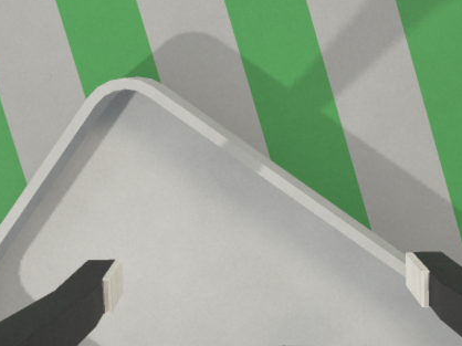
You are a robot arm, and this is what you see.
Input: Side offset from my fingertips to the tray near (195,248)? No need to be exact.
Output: Left: 2 centimeters
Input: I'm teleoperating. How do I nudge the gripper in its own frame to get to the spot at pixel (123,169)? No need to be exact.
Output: Left: 5 centimeters, up: 2 centimeters, forward: 4 centimeters
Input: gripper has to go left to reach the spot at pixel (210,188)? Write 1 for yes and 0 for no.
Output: 1
